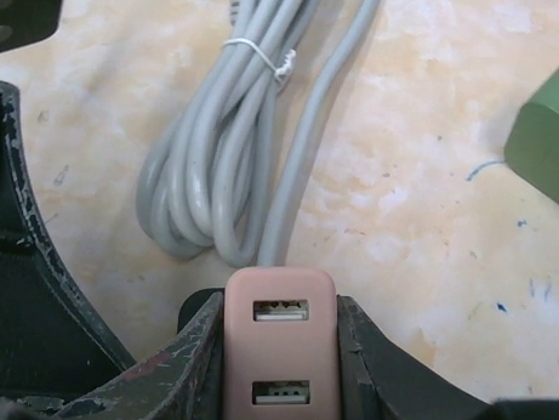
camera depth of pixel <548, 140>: 18.0 cm.
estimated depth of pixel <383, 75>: 24.2 cm.
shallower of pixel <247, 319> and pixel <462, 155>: Pixel <247, 319>.
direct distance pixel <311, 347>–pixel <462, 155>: 13.4 cm.
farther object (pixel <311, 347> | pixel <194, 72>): Pixel <194, 72>.
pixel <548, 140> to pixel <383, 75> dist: 8.5 cm.
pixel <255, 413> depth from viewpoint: 11.1 cm.
